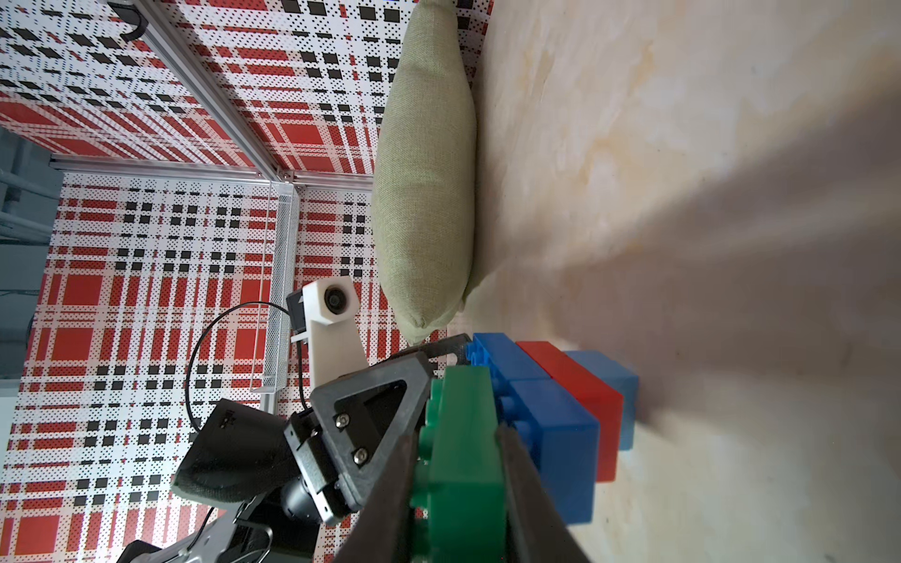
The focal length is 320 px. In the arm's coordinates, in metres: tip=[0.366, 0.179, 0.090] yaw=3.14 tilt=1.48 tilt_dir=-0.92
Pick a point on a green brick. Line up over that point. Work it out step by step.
Green brick: at (463, 477)
Going straight down, the gripper lands at: (702, 457)
Error right in the picture ~ 0.028 m (measured parallel to the ground, though from here the point appears left of the landing spot)
Error up in the picture ~ -0.003 m
Picture right, in the arm's axes = (cos(yaw), sin(yaw)) = (cos(3.14), sin(3.14)) = (-1.000, 0.002)
Picture up, in the arm's axes = (-sin(yaw), cos(yaw)) = (-0.002, -1.000)
Move = error right * picture right + error up * picture up = 0.028 * (-1.000, 0.002) + (-0.003) * (-0.002, -1.000) = (-0.028, 0.003) m
New position = tip + move = (0.366, 0.179) + (-0.028, 0.003) = (0.338, 0.182) m
Distance to move = sqrt((-0.028)**2 + 0.003**2) = 0.028 m
Lined up to begin with (within 0.02 m)? 0.028 >= 0.02, so no
